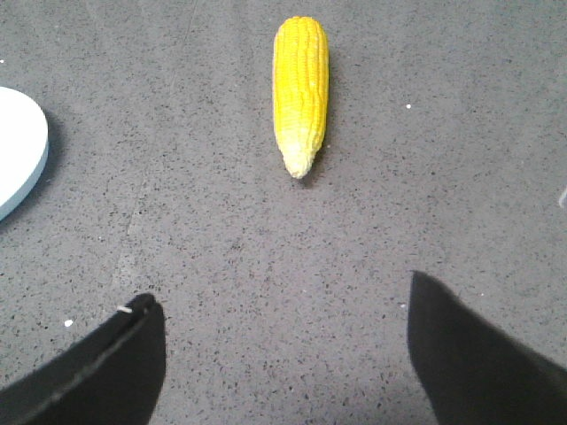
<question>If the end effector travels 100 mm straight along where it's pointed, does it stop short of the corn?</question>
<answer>yes</answer>
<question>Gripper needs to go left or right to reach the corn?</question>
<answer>right</answer>
